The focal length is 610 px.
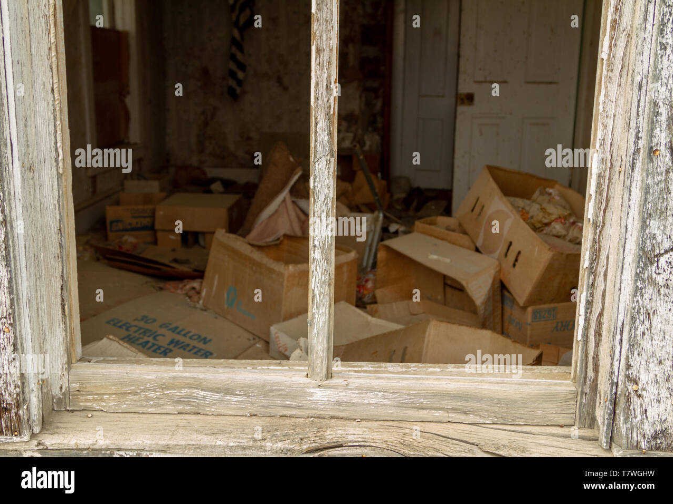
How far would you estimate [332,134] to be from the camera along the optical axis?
1.63 metres

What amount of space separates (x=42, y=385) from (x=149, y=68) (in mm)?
5332

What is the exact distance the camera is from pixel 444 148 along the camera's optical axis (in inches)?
266

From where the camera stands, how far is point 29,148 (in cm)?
161

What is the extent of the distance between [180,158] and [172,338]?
4.44 m

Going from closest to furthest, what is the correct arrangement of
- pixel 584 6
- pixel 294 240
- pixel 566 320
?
pixel 566 320 → pixel 294 240 → pixel 584 6

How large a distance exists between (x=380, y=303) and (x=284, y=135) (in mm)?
3795

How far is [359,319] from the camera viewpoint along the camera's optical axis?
2863 mm

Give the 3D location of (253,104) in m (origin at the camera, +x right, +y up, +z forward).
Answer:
(-0.96, 1.70, 6.95)

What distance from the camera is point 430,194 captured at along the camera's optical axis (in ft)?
22.1

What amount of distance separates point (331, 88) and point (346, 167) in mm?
4990

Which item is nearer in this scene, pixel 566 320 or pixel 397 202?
pixel 566 320

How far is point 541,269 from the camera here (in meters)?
2.76

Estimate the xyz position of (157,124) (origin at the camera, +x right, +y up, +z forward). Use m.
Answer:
(-1.98, 1.41, 6.70)

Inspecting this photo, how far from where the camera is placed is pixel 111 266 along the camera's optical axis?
13.6 ft

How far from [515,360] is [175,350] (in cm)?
159

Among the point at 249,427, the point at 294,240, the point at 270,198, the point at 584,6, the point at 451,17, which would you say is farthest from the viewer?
the point at 451,17

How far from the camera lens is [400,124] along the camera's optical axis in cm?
683

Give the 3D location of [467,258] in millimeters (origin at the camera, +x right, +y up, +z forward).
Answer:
(680, -31, 3133)

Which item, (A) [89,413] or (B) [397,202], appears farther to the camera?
(B) [397,202]

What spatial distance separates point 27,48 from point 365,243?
9.66 ft

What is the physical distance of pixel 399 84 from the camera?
6.73m

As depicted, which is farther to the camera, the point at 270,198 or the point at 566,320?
the point at 270,198
